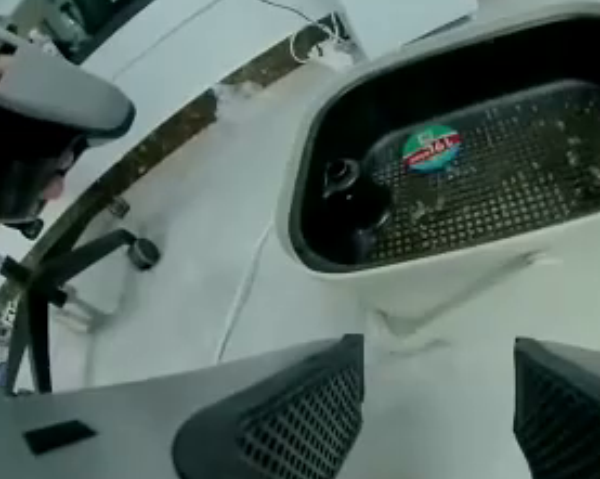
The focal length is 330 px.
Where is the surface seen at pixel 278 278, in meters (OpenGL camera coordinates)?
(-0.033, -0.058, -0.517)

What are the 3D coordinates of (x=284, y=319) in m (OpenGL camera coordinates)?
(-0.023, -0.109, -0.470)

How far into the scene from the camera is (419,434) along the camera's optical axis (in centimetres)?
28.2

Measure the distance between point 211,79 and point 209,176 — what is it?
330 millimetres

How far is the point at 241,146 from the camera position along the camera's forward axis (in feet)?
2.741

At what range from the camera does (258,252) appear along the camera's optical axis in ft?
1.878

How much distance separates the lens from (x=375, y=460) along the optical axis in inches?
11.60

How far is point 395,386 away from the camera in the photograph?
1.045 ft

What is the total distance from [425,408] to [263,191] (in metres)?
0.489

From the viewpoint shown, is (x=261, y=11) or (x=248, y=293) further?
(x=261, y=11)

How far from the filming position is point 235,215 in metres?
0.678

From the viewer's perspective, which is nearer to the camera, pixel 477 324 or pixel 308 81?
pixel 477 324

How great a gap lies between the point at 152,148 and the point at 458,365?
43.32 inches

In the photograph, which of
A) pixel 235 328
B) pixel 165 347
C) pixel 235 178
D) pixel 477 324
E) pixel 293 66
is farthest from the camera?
pixel 293 66

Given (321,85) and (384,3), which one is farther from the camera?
(321,85)

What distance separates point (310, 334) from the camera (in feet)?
1.420

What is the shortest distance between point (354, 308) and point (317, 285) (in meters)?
0.073

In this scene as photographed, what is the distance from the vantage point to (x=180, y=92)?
97.1cm

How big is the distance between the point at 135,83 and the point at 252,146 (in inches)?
18.79

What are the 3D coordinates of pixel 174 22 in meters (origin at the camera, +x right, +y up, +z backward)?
(-0.392, 0.569, -0.833)

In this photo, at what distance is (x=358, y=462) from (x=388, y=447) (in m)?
0.036

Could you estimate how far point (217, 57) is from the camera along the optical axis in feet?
2.958

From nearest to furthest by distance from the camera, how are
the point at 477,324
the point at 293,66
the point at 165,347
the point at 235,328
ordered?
the point at 477,324 < the point at 235,328 < the point at 165,347 < the point at 293,66
